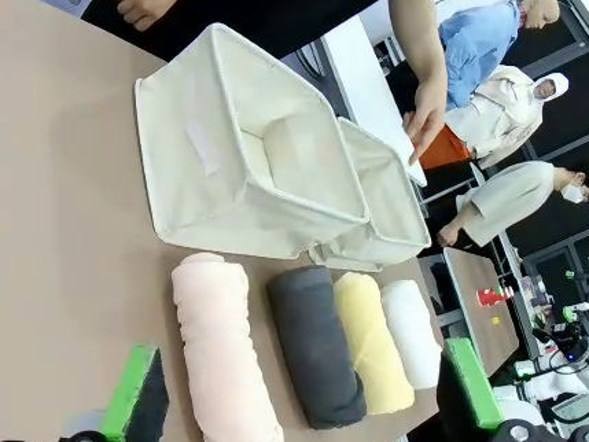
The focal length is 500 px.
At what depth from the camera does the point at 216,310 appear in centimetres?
46.1

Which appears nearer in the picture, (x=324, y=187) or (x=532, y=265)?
(x=324, y=187)

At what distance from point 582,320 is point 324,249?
2.469 feet

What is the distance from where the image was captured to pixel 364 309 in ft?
2.415

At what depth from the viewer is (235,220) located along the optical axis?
53.4 centimetres

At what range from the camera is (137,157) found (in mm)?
538

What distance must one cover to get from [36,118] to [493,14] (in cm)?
201.1

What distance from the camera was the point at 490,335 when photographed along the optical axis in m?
2.210

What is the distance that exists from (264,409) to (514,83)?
9.849 feet

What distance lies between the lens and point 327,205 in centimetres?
71.8

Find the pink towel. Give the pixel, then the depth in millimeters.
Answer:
[223, 361], 439 millimeters

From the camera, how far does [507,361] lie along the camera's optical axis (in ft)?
7.992

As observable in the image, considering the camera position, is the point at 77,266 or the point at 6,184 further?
the point at 77,266

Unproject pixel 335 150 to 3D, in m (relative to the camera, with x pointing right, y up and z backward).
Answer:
(0.061, 0.104, -0.730)

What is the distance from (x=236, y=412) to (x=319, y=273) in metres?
0.244

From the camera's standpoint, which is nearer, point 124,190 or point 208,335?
point 208,335

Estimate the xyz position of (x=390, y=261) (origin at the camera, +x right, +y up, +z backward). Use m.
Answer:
(0.178, -0.075, -0.912)

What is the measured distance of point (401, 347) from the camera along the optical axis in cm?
88.5
